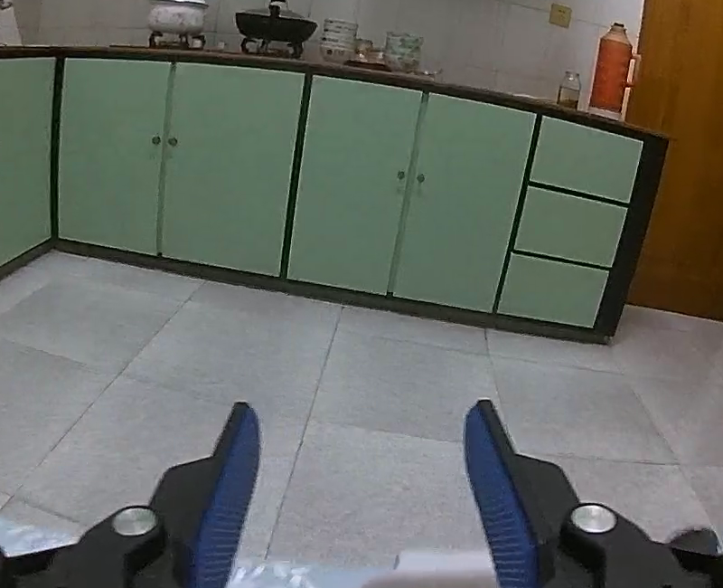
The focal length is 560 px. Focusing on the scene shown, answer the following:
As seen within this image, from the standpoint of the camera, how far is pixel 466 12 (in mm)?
1988

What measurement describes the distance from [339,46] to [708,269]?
1.976 m

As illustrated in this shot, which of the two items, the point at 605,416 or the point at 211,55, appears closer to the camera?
the point at 605,416

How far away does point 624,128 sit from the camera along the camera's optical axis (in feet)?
5.221

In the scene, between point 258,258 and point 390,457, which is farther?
point 258,258

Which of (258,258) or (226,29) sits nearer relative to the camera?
(258,258)

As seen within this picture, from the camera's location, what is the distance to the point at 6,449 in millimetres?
959

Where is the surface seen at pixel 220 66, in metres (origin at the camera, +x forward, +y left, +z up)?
(1.643, 0.458, 0.730)

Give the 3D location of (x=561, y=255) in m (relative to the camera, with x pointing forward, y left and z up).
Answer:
(1.776, -0.672, 0.125)

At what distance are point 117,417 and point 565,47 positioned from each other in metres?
2.074

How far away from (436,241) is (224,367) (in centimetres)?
80.3

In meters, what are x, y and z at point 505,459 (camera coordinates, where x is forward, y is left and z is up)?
(0.098, -0.027, -0.031)

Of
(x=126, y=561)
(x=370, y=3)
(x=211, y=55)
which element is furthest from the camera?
(x=370, y=3)

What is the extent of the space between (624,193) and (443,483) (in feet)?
3.758

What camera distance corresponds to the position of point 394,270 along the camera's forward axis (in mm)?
1858

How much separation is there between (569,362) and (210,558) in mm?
1820

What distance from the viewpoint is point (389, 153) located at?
1706 millimetres

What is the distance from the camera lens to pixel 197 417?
1215mm

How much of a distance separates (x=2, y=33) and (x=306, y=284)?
67.81 inches

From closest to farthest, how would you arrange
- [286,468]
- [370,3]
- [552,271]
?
[286,468] < [552,271] < [370,3]

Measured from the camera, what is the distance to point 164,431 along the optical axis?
3.748 feet

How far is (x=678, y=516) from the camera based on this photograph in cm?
107.4

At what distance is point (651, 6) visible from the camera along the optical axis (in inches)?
74.16
